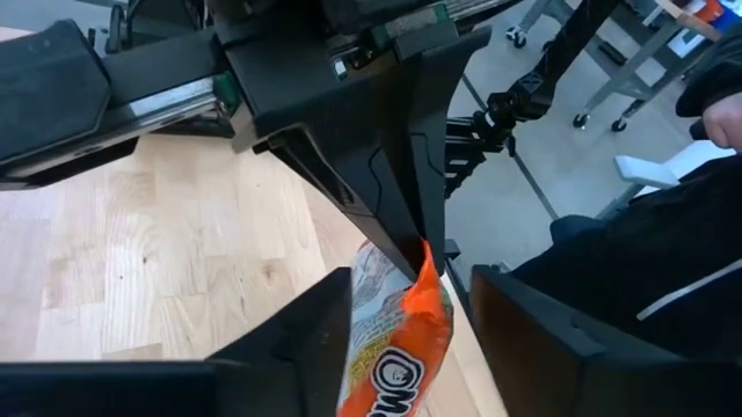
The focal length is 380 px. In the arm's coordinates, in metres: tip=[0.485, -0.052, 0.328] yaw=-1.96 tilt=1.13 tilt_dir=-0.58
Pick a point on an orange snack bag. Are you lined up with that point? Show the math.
Orange snack bag: at (400, 360)
Spot straight below the gripper: (408, 277)
Offset right in the image ≈ 0.003 m
Offset up in the image ≈ -0.018 m
Image right, in the arm's axes = (cos(yaw), sin(yaw)) = (cos(-1.96), sin(-1.96)) = (-0.379, -0.925)
Image up, in the arm's axes = (-sin(yaw), cos(yaw)) = (0.925, -0.379)
Move = offset right × image right + offset up × image up = 0.003 × (-0.379, -0.925) + (-0.018) × (0.925, -0.379) = (-0.018, 0.004) m
New position = tip + move = (0.485, -0.052) + (-0.018, 0.004) = (0.467, -0.048) m
Distance to move = √((-0.018)² + 0.004²) = 0.018 m
Lined up (within 0.02 m)? 0.018 < 0.02, so yes
